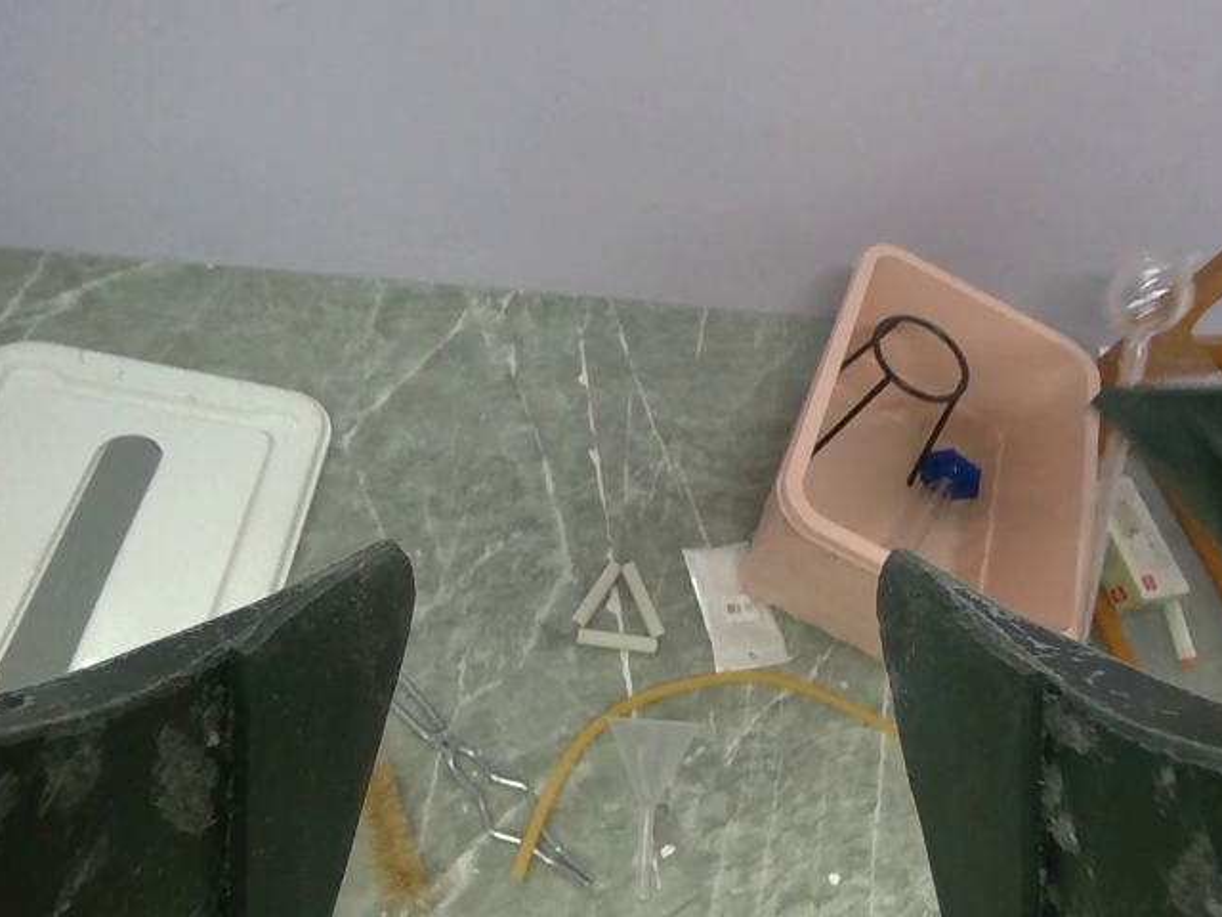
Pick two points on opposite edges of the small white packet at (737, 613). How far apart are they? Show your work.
True span ≈ 9.2 cm
Edges: (719, 547), (753, 667)
Apparent span = sqrt((753 - 719)^2 + (667 - 547)^2) = 125 px
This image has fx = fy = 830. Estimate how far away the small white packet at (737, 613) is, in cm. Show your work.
Depth = focal length * true span / apparent span = 830 * 9.2 / 125 = 61.1 cm
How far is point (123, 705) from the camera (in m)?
0.075
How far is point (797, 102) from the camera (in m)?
0.599
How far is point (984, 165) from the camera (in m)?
0.680
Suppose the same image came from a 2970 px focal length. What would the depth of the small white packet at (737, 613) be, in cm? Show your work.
Depth = focal length * true span / apparent span = 2970 * 9.2 / 125 = 218.6 cm
